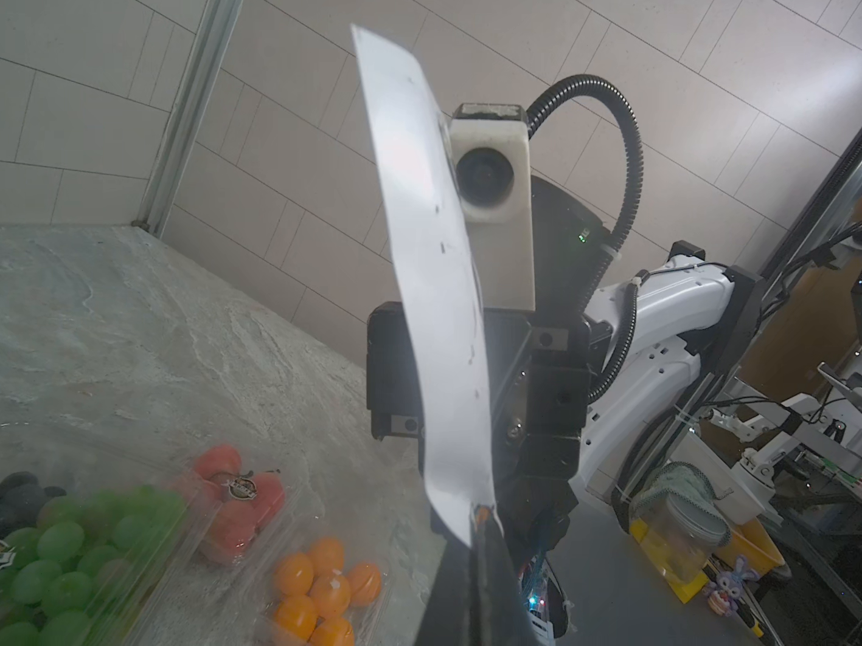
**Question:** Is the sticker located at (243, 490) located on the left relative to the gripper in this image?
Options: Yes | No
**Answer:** Yes

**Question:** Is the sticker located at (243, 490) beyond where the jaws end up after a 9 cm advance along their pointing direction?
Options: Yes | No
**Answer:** Yes

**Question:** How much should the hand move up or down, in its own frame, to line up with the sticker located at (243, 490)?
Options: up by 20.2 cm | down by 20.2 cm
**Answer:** down by 20.2 cm

